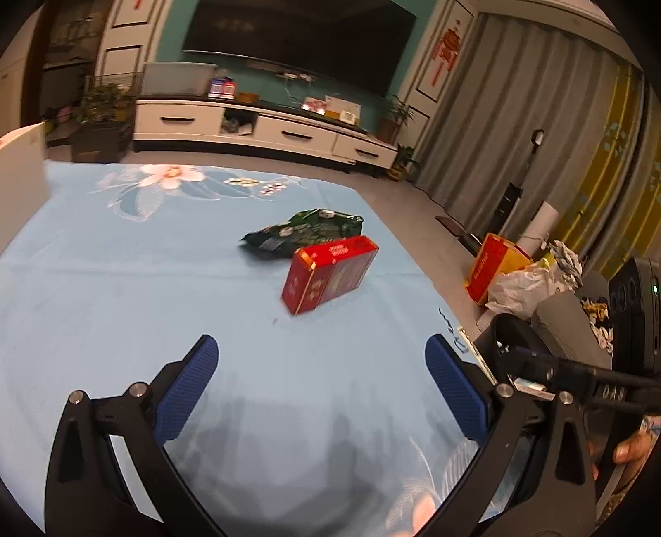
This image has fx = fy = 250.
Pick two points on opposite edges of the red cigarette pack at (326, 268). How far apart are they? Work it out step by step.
True size ≈ 9.7 cm
Opposite edges: (283, 290), (376, 244)
Size in the image = sqrt((376 - 283)^2 + (290 - 244)^2) = 104 px
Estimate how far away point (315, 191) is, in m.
0.431
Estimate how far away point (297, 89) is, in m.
1.599
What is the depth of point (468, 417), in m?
0.063
